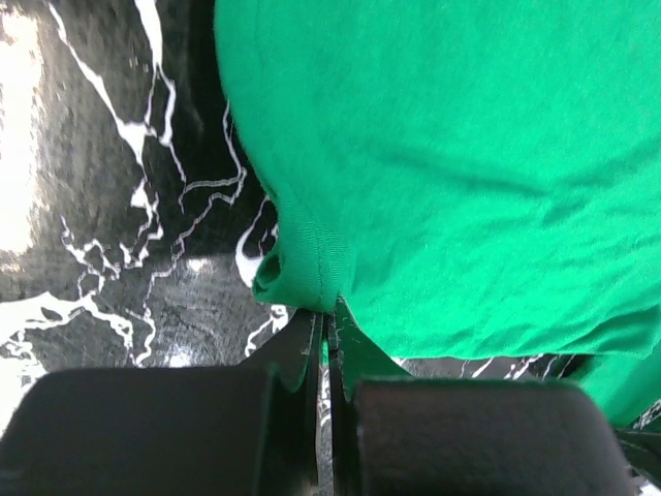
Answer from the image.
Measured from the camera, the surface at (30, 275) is 0.130 m away.
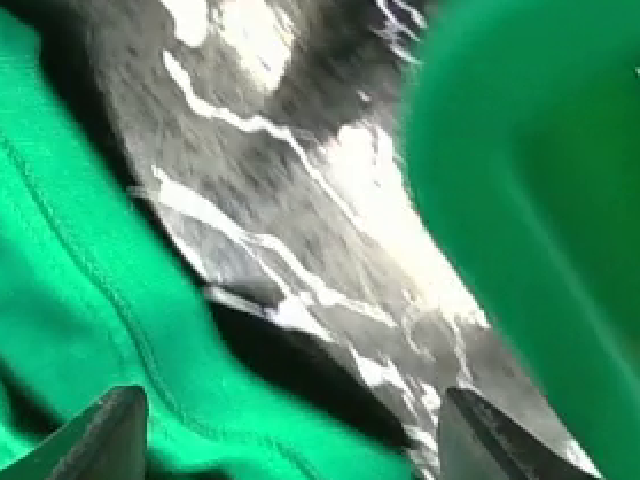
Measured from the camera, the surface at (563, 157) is 0.093 m away.
